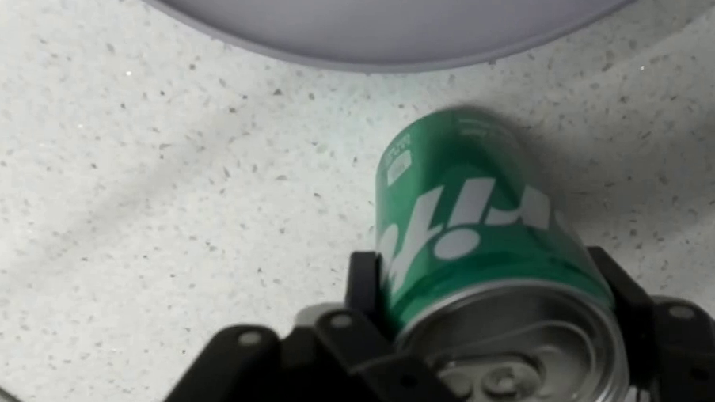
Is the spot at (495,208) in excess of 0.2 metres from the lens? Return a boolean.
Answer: false
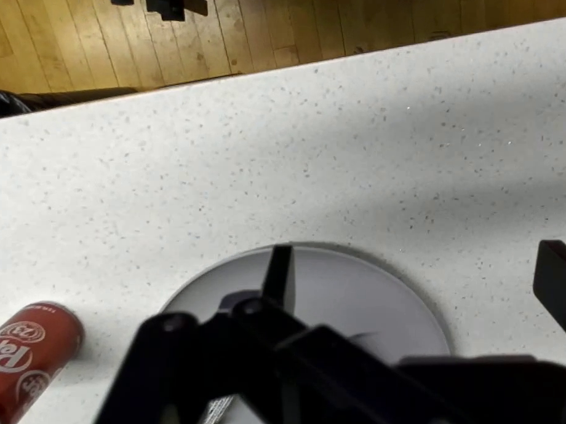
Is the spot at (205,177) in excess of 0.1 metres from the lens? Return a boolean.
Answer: true
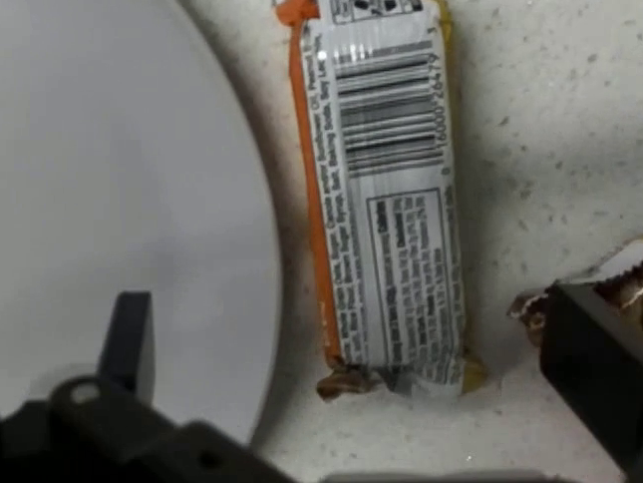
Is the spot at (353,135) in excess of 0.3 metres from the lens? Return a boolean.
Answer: false
